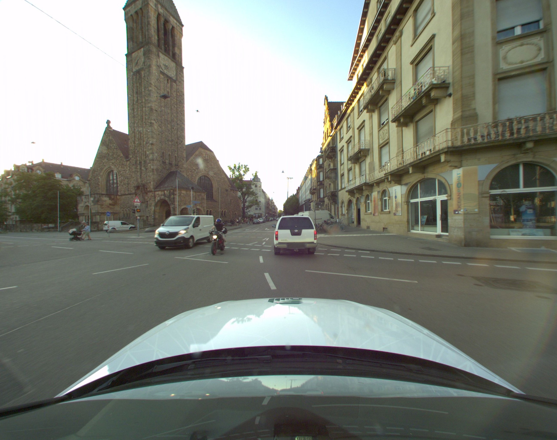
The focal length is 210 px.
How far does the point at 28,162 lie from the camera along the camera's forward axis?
67774 mm

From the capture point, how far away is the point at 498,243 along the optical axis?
9489mm

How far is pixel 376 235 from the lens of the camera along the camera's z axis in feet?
50.4

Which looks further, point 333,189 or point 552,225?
point 333,189

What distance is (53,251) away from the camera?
12112 mm

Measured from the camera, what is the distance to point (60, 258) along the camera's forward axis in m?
9.31

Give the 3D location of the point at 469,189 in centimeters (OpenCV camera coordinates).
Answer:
(888, -138, 992)

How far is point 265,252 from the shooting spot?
1006 centimetres

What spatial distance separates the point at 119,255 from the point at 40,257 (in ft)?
11.4

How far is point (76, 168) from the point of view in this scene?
252 feet

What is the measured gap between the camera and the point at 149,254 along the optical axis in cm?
1017

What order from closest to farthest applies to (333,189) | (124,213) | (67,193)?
(333,189), (124,213), (67,193)

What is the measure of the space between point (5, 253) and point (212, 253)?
1172cm

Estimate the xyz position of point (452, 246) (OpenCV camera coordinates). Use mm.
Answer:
(8151, 1314, 9960)

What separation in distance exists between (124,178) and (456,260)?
1954 inches

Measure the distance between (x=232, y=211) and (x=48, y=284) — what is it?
56156mm

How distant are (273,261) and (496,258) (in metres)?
8.62

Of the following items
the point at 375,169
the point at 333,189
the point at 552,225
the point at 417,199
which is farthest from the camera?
the point at 333,189

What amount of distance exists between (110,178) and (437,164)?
54.4m

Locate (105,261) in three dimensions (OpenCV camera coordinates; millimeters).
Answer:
(-7148, 1712, 8428)

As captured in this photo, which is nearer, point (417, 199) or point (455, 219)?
point (455, 219)

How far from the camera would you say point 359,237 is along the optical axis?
15.2m

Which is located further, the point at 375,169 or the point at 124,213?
the point at 124,213
